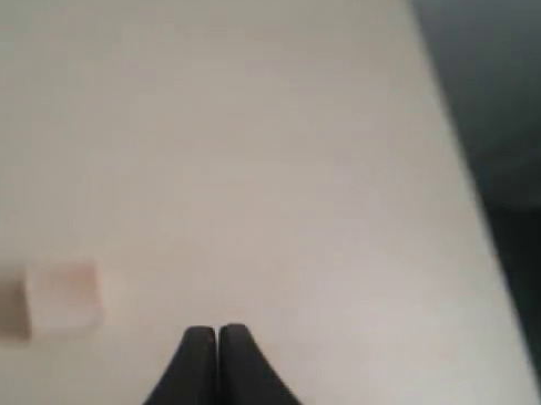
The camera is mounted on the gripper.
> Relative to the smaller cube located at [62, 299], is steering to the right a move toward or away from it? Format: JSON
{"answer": "away from"}
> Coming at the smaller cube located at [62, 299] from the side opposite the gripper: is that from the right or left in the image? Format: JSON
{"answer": "left"}
